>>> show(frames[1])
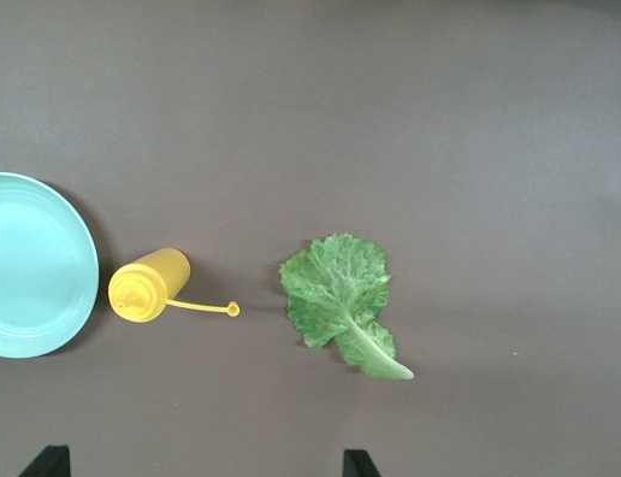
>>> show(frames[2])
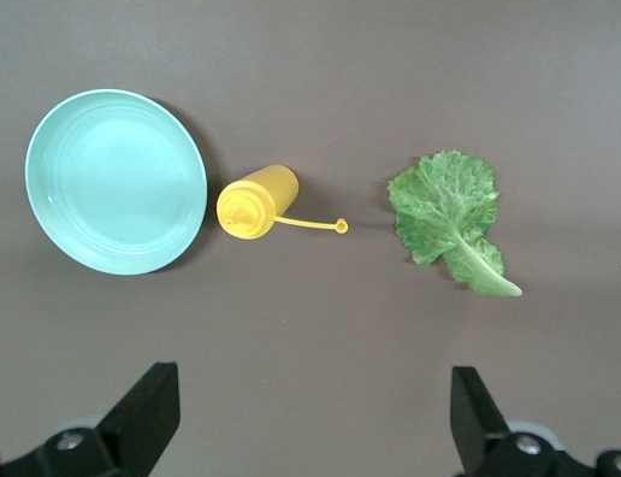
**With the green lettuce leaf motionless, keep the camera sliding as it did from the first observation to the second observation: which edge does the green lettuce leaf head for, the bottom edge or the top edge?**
The top edge.

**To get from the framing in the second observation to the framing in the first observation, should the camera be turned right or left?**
Right.

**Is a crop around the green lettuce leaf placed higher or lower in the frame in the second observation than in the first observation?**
Higher.

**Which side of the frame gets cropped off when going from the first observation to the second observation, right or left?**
Right.

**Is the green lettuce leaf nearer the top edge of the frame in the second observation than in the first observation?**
Yes.

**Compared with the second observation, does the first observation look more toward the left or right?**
Right.

